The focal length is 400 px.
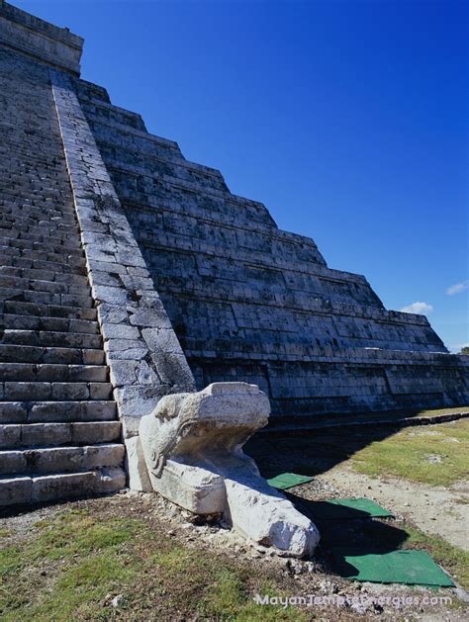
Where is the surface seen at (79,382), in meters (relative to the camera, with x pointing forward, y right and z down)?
(4.85, -1.88, 0.86)

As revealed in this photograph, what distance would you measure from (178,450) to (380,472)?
11.7 feet

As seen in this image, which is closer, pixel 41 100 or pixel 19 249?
pixel 19 249

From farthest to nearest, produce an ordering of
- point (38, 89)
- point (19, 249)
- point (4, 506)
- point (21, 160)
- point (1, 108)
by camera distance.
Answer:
point (38, 89), point (1, 108), point (21, 160), point (19, 249), point (4, 506)

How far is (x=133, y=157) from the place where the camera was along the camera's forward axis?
52.5ft

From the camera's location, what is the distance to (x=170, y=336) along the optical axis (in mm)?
5789

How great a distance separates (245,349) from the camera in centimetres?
902

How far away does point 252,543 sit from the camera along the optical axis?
2955mm

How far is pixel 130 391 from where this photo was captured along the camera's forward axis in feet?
15.7

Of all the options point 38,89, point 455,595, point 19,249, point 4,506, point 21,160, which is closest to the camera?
point 455,595

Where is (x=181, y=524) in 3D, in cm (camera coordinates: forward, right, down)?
(326, -43, 174)

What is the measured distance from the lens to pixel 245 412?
3.39 metres

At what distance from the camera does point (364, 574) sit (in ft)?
9.41

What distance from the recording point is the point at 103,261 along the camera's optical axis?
6.77 meters

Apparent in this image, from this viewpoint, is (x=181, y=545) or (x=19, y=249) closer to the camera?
(x=181, y=545)

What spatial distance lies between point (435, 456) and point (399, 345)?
945 centimetres

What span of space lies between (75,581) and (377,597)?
1.92 metres

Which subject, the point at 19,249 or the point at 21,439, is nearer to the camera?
the point at 21,439

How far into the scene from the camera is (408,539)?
11.7 feet

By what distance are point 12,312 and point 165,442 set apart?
317cm

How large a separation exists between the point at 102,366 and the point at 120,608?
3189 mm

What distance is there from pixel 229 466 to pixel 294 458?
3192 millimetres

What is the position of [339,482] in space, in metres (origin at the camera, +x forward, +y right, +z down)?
(5.31, 1.40, 2.27)
